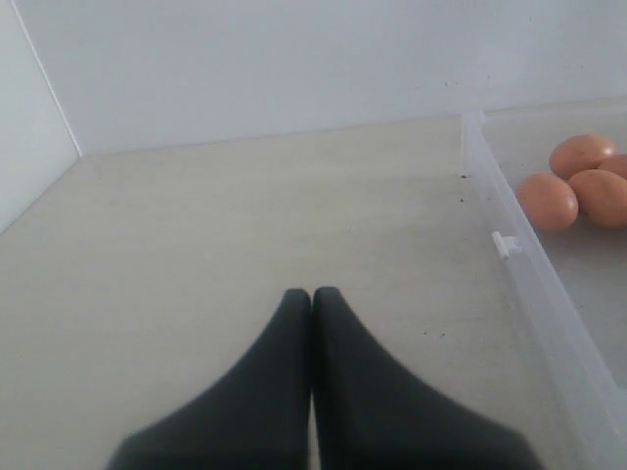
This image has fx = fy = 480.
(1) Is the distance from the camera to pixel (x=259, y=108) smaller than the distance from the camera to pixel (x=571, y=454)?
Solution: no
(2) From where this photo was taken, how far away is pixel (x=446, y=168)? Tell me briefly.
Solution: Measured from the camera, pixel (x=446, y=168) is 42.9 centimeters away.
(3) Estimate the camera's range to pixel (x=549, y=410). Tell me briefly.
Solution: Seen from the camera, pixel (x=549, y=410) lies at a depth of 22.7 centimeters.
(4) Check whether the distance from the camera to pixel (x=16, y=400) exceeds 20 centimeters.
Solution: yes
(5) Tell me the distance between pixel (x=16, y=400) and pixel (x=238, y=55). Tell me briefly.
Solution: The distance of pixel (x=16, y=400) from pixel (x=238, y=55) is about 35.6 centimeters.
